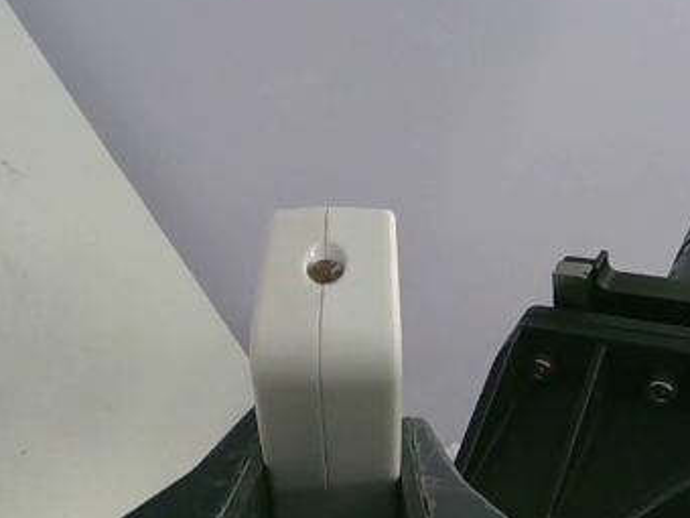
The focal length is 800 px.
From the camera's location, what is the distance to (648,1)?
747mm

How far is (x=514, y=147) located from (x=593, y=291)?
60.9cm

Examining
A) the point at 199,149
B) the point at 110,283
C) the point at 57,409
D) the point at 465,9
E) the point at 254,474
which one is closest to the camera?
the point at 254,474

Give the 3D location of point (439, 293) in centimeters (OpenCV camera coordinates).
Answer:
(9.8, 3.7, 82.8)

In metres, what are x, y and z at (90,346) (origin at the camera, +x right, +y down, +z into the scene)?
(-0.188, 0.065, 0.590)

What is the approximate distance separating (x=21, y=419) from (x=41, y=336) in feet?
0.261

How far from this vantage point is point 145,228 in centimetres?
78.3

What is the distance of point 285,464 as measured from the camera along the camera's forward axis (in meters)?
0.109

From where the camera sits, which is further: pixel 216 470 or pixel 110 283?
pixel 110 283

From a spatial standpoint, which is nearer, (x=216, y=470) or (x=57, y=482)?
(x=216, y=470)

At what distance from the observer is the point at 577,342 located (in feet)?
0.616

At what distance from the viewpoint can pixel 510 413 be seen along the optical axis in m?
0.192

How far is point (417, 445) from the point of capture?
120 mm

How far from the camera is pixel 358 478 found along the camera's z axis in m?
0.111

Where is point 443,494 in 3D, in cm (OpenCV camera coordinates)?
(1.2, 3.0, 9.9)

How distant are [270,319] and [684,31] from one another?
2.481 ft

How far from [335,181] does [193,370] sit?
24.0 cm

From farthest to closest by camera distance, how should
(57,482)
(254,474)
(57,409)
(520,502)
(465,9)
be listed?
(465,9) → (57,409) → (57,482) → (520,502) → (254,474)

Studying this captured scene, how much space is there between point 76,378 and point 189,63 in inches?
14.77

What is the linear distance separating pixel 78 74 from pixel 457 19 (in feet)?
1.240

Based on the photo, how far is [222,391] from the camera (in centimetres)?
74.1

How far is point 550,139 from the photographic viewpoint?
2.568 feet

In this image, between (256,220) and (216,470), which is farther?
(256,220)
